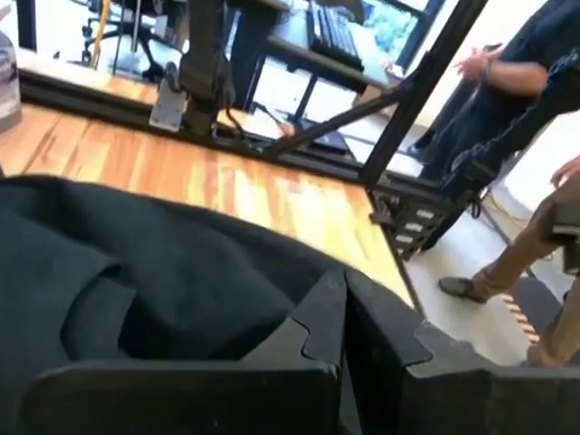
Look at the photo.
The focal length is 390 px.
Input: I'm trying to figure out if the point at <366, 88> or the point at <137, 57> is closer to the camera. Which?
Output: the point at <366, 88>
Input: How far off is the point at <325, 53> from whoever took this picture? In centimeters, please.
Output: 95.7cm
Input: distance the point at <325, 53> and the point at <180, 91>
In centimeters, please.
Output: 40.4cm
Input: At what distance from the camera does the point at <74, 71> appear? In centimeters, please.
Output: 71.1cm
